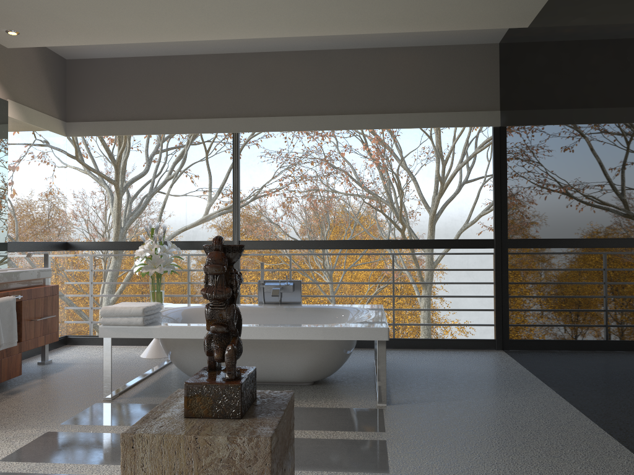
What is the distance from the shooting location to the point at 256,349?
152 inches

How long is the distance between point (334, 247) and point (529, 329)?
1.98 meters

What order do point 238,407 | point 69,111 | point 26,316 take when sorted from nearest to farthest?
point 238,407, point 26,316, point 69,111

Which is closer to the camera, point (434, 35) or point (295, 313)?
point (295, 313)

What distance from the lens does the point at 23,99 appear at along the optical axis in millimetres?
5039

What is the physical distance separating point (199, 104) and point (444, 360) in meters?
3.47

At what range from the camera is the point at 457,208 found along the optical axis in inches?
288

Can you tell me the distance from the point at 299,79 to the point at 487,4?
2.10 metres

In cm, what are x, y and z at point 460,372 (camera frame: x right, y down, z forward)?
(116, 114, 445)

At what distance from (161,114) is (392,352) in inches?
132

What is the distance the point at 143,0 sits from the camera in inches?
153

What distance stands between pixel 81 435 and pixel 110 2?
2.91m

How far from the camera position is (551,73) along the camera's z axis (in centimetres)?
386

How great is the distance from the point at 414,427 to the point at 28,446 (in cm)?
208

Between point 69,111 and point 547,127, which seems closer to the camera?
point 547,127

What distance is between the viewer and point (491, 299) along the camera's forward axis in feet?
23.7

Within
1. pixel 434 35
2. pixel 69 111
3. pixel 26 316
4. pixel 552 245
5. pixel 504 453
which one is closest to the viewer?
pixel 504 453

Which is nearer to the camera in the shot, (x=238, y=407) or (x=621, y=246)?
(x=238, y=407)

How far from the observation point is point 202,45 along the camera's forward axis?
5.38 m

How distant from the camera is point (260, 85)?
5.57m

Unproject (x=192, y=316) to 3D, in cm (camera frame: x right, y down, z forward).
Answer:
(-107, 73, 473)

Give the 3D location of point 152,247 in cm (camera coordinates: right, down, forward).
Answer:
(-153, 15, 513)

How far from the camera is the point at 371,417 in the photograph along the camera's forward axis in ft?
10.8
